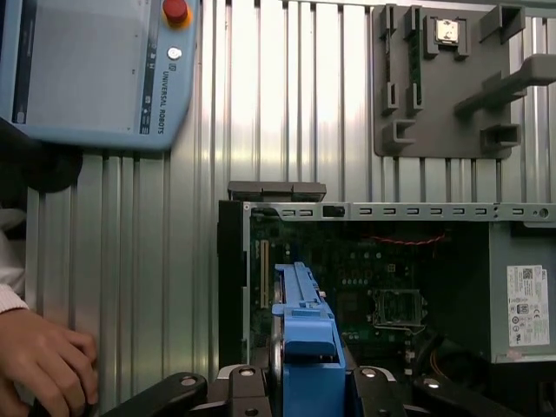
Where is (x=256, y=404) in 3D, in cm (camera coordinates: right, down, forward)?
(-0.6, 5.2, 9.3)

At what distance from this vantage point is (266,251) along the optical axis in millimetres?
446

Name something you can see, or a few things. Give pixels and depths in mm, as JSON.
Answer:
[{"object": "disk", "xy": [303, 347], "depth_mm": 114}]

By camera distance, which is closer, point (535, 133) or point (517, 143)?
point (517, 143)

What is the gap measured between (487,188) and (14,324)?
2.130ft

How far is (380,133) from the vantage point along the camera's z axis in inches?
19.01

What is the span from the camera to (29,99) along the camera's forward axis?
0.418 metres

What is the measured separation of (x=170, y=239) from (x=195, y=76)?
225 mm

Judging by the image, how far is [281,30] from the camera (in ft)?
1.579

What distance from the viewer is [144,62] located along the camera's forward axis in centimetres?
43.2

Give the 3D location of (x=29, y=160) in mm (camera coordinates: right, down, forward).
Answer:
(-289, -61, 395)

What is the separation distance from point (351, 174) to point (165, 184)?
0.840 feet

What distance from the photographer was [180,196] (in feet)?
1.514

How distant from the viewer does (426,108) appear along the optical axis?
489mm

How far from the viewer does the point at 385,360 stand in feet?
1.506

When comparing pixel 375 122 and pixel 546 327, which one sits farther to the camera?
pixel 375 122

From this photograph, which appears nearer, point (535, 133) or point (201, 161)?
point (201, 161)

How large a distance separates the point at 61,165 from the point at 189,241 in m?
0.191
